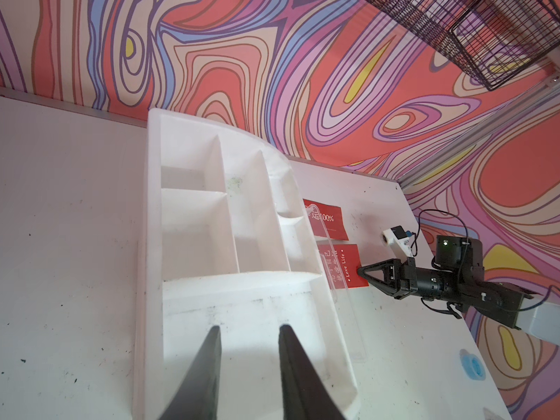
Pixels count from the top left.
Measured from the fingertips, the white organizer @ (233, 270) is 7.8 cm away.
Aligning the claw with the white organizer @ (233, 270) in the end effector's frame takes 1.2 cm left and 2.9 cm down.
